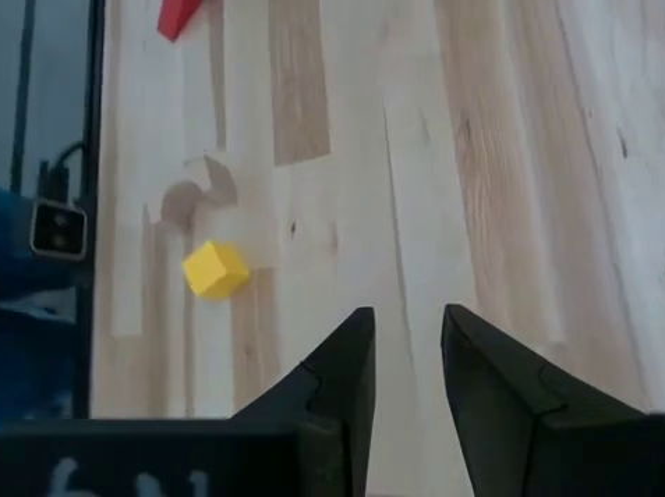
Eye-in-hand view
To fit around the small yellow block @ (215, 269), the fingers should spread 39 mm.
The depth of the small yellow block @ (215, 269) is 309 mm.
